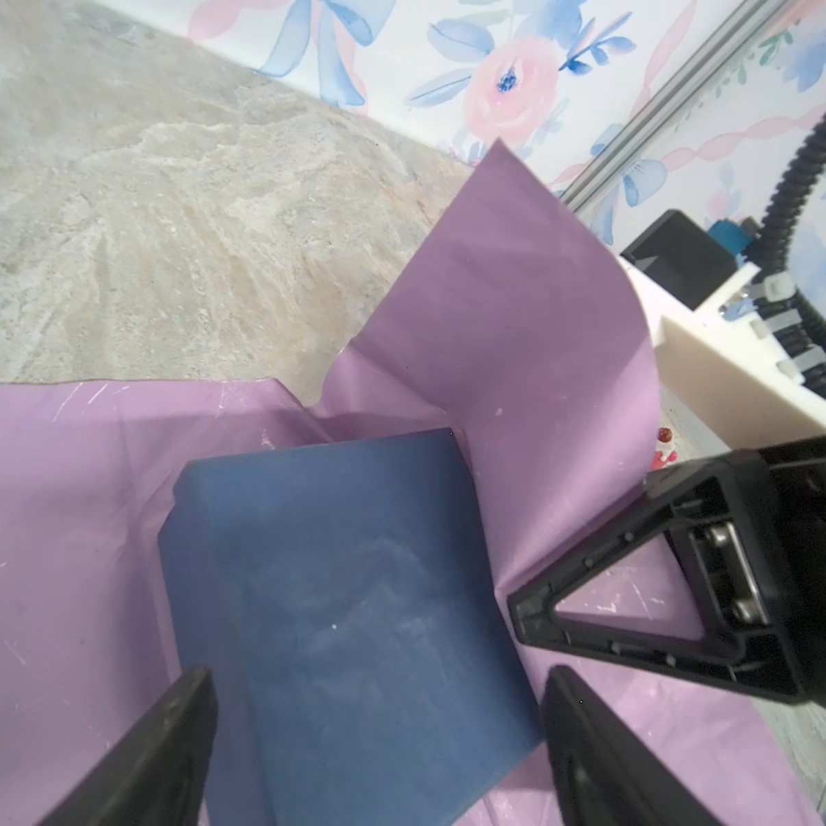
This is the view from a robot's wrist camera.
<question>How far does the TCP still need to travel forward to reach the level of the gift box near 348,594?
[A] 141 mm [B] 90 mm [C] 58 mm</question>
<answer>[C]</answer>
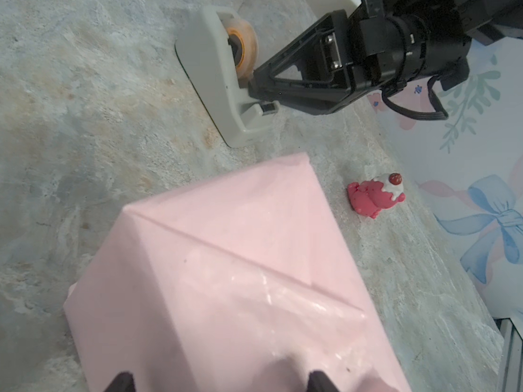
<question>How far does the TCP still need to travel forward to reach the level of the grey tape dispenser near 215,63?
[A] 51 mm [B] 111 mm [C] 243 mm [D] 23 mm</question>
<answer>[C]</answer>
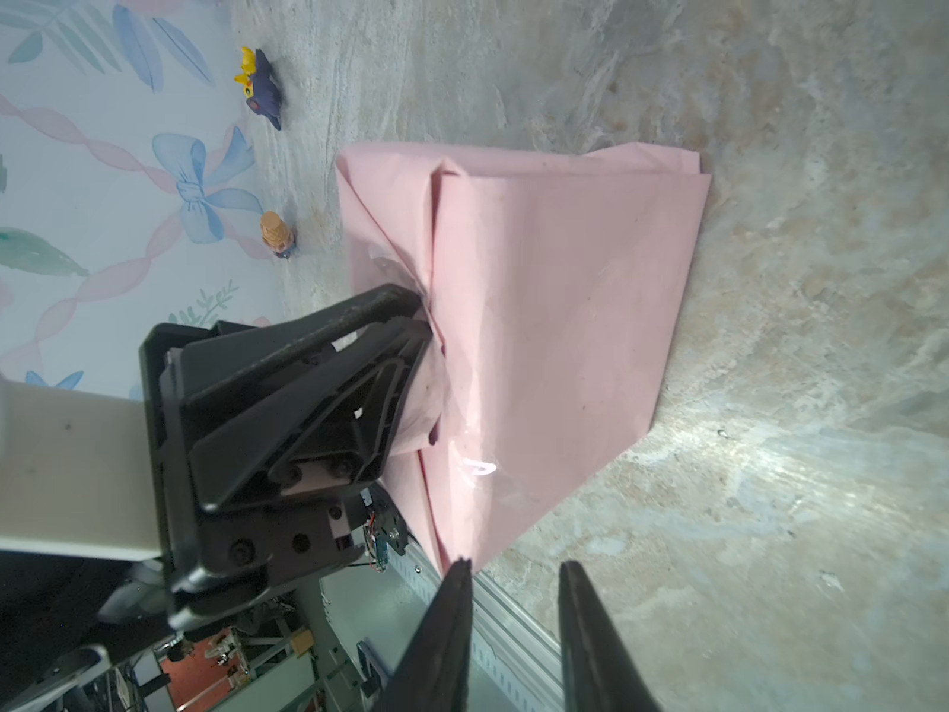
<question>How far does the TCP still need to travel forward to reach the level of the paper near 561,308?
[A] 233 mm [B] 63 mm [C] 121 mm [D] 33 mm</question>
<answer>[B]</answer>
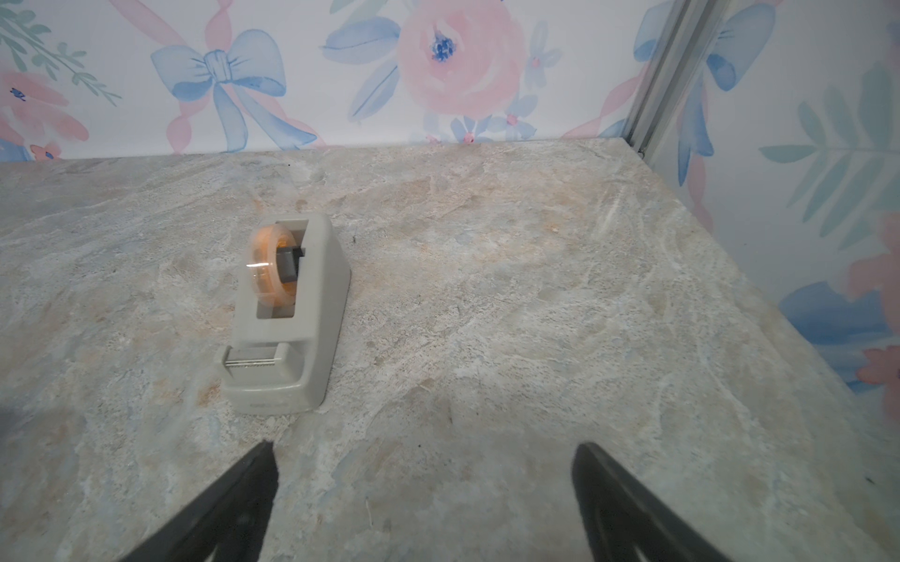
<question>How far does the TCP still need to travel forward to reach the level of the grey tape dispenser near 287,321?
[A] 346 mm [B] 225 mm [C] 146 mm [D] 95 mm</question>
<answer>[D]</answer>
